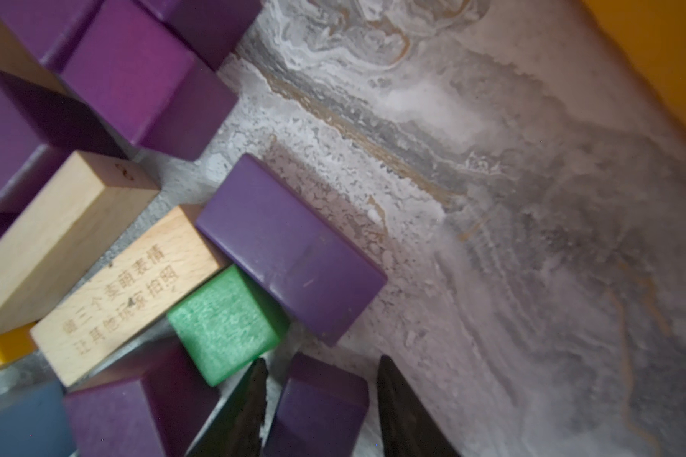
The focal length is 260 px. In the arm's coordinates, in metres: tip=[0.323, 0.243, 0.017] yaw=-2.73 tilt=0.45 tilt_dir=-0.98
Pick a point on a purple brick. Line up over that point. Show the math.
Purple brick: pixel (318, 409)
Where the gripper would land: (319, 372)
Offset right in the picture ~ 0.001 m
Offset up in the picture ~ -0.004 m
Picture right, in the arm's axes = (cos(yaw), sin(yaw)) = (cos(-2.73), sin(-2.73)) = (-0.916, -0.400)
Picture up, in the arm's axes = (-sin(yaw), cos(yaw)) = (0.400, -0.916)
Move = offset right * picture right + offset up * picture up = 0.001 * (-0.916, -0.400) + (-0.004) * (0.400, -0.916) = (-0.003, 0.003) m
Target = tip + move = (0.323, 0.243) + (-0.003, 0.003) = (0.320, 0.246) m
Length of the move = sqrt((-0.003)**2 + 0.003**2) = 0.004 m
Lined up before moving (within 0.02 m)? 0.004 < 0.02, so yes
